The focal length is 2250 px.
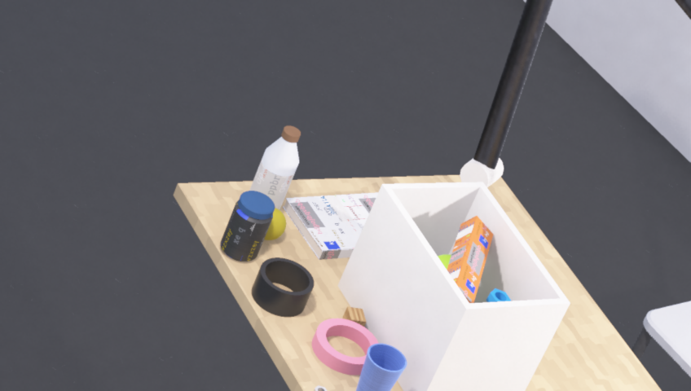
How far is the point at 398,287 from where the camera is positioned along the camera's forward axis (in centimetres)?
360.2

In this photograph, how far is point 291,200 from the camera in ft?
12.703

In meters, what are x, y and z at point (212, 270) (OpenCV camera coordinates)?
(-0.310, 0.173, 5.238)

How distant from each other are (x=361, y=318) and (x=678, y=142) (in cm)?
291.5

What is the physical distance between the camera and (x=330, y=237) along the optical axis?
382.5 centimetres

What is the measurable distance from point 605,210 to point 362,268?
2.429 metres

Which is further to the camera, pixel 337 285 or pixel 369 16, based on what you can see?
pixel 369 16

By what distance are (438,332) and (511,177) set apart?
8.271 ft

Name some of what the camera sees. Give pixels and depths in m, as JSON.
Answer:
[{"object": "bottle", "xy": [278, 166], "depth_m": 3.752}]

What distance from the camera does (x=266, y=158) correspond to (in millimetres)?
3762

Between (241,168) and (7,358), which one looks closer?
(7,358)

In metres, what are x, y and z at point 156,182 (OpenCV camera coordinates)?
(-0.456, -0.032, 5.439)

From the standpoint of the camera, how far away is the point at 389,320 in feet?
11.902

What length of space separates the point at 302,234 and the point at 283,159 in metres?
0.157

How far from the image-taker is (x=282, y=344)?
3584 millimetres

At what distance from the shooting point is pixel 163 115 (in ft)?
18.615

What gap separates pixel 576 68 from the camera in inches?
259.55

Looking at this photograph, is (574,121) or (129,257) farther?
(574,121)
